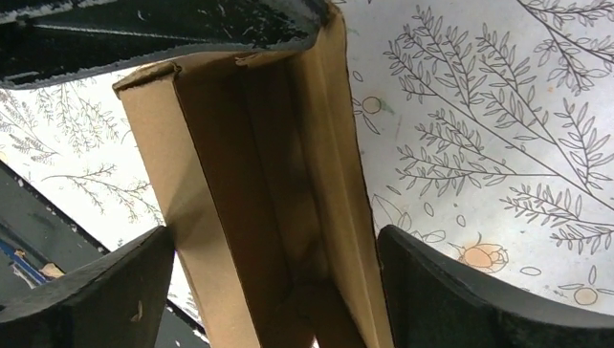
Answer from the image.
The camera depth at the fern-printed tablecloth at pixel (537,92) is 0.177 m.
Comparing the small brown kraft paper box at pixel (251,188) with the point at (111,240), the nearer to the camera is the small brown kraft paper box at pixel (251,188).
The point at (21,248) lies at roughly 0.287 m from the camera.
The depth of the point at (525,97) is 0.179 m.
The estimated depth of the point at (439,96) from the camera is 0.187 m.
Relative to the camera, the point at (492,122) sits at a depth of 0.185 m.
